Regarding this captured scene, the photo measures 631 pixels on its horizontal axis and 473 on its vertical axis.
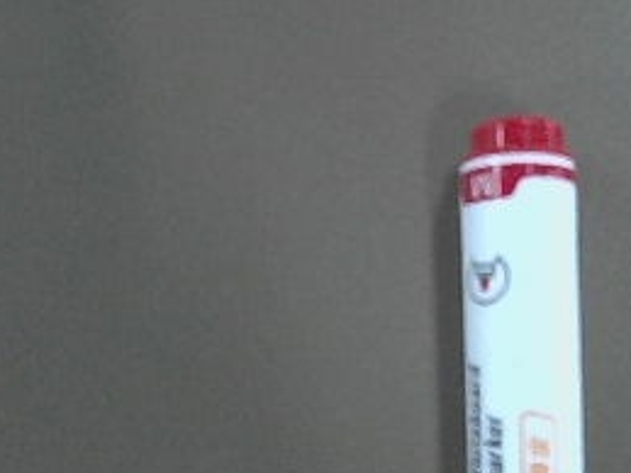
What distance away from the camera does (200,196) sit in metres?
0.161

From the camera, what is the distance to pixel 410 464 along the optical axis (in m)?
0.152

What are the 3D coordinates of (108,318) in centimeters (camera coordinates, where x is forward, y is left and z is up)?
(16.0, 2.8, -1.1)

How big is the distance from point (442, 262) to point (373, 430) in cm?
2.5

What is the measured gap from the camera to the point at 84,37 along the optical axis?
0.548ft

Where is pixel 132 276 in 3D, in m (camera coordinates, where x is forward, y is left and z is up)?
(0.161, 0.025, -0.006)

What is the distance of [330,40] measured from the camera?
0.163 metres

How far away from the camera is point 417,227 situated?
0.515 ft

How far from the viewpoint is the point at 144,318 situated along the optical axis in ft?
0.523

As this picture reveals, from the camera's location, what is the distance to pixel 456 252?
15.6cm

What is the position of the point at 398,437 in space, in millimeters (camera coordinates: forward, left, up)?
(153, -11, -27)

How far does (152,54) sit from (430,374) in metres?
0.059

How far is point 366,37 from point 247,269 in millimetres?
37

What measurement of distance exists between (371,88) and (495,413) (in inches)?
1.99

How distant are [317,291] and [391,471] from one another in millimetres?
27

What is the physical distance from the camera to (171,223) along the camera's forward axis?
0.161m

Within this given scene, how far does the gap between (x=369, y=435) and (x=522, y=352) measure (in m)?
0.028

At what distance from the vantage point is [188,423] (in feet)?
0.513
